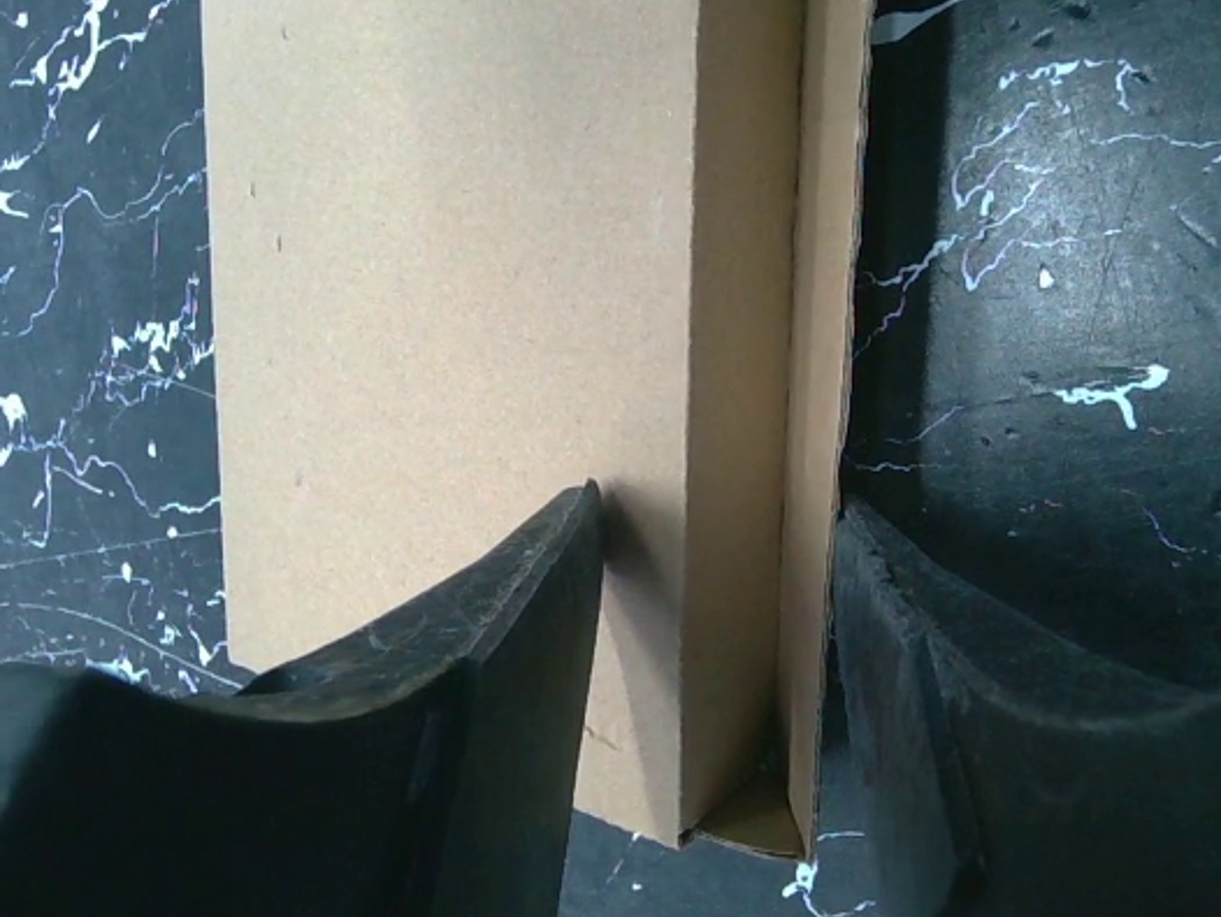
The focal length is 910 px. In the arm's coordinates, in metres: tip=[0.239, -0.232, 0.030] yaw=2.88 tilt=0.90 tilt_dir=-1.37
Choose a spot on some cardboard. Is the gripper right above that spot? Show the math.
Cardboard: pixel (514, 140)
Spot straight below the gripper: (715, 518)
Offset right in the picture ≈ -0.033 m
Offset up in the picture ≈ 0.063 m
Picture right, in the arm's axes = (cos(yaw), sin(yaw)) = (cos(2.88), sin(2.88)) = (-0.966, 0.259)
Picture up, in the arm's axes = (-sin(yaw), cos(yaw)) = (-0.259, -0.966)
Move = offset right * picture right + offset up * picture up = -0.033 * (-0.966, 0.259) + 0.063 * (-0.259, -0.966) = (0.016, -0.069) m
Target = tip + move = (0.239, -0.232) + (0.016, -0.069) = (0.255, -0.301) m
Distance to move = sqrt(0.016^2 + (-0.069)^2) = 0.071 m
Lined up (within 0.02 m)? 0.071 >= 0.02, so no
